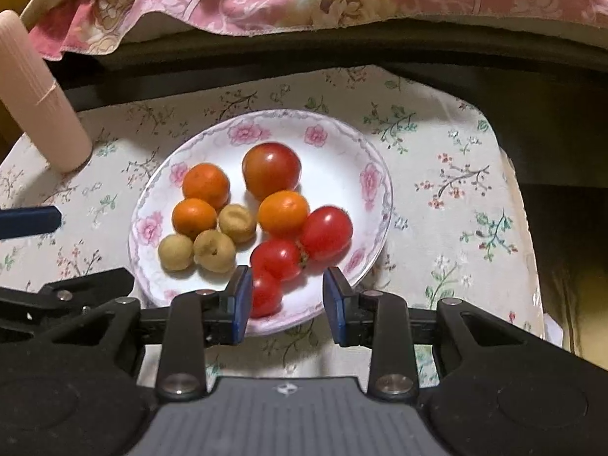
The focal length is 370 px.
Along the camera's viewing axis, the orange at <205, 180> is 0.256 m out.
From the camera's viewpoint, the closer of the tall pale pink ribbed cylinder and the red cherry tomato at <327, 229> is the red cherry tomato.
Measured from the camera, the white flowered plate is 0.259 m away.
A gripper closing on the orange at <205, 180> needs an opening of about 0.035 m.
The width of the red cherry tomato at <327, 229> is 0.032 m.
